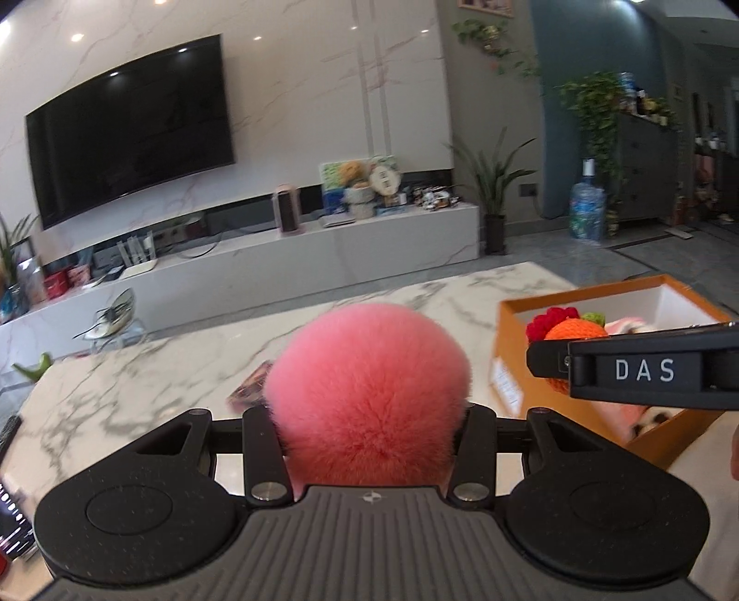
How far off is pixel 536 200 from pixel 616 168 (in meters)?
0.710

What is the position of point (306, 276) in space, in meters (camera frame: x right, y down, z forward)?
(-0.312, -0.155, 1.623)

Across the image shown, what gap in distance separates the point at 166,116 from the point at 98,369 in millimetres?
1330

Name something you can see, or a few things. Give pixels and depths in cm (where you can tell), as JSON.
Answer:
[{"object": "worktop", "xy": [138, 383], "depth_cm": 46.4}, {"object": "dark card box", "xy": [247, 391], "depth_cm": 40.0}, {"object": "pink pompom", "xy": [366, 394], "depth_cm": 9.2}, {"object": "crochet fruit", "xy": [570, 331]}, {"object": "orange box", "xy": [507, 369], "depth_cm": 34.2}]

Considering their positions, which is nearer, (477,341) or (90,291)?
(477,341)

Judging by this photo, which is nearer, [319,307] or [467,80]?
[319,307]

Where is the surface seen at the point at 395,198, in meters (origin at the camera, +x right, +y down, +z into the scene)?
(0.122, -0.574, 1.729)

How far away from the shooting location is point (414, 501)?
5.8 cm

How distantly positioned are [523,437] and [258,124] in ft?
5.889

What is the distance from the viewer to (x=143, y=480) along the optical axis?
0.054 meters

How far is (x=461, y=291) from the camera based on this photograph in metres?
0.639

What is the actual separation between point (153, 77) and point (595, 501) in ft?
6.233

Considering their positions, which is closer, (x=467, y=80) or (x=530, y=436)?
(x=530, y=436)

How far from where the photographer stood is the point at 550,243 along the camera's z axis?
201.6 cm

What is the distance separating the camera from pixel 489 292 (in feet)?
2.035

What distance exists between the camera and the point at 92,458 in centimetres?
31.5

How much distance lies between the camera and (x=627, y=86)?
178.1 cm

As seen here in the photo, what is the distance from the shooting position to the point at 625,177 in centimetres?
190.5
